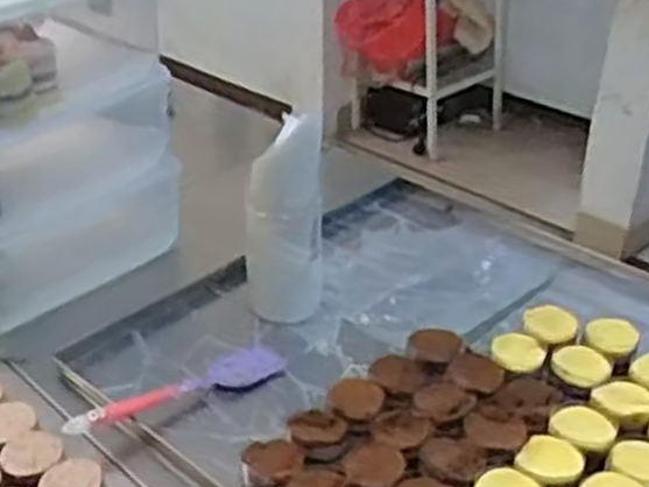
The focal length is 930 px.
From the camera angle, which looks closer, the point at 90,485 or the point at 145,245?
the point at 90,485

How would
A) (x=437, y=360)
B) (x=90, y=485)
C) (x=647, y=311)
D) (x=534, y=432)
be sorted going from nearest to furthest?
1. (x=90, y=485)
2. (x=534, y=432)
3. (x=437, y=360)
4. (x=647, y=311)

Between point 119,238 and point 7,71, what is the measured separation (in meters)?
0.255

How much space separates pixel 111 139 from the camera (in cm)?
111.8

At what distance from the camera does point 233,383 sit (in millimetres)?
990

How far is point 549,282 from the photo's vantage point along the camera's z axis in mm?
1163

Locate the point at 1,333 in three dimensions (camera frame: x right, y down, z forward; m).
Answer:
(-0.382, 0.106, 1.064)

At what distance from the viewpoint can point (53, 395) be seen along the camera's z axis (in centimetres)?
100.1

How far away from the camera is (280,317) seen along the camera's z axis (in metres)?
1.107

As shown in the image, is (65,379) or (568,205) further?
(568,205)

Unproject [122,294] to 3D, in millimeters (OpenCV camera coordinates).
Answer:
(-254, 63, 1149)

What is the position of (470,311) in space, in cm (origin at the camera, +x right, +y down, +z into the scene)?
(17.4, 8.3, 113.1)

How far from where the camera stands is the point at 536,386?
3.044 ft

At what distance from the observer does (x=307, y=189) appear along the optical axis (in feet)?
3.443

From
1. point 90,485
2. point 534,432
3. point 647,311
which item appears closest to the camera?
point 90,485

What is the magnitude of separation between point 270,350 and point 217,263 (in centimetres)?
19.2

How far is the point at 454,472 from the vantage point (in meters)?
0.816

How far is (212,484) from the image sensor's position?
868mm

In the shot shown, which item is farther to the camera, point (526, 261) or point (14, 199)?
point (526, 261)

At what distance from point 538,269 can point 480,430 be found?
37.4cm

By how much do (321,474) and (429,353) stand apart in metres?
0.213

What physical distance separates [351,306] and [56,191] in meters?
0.379

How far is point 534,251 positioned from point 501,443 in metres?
0.432
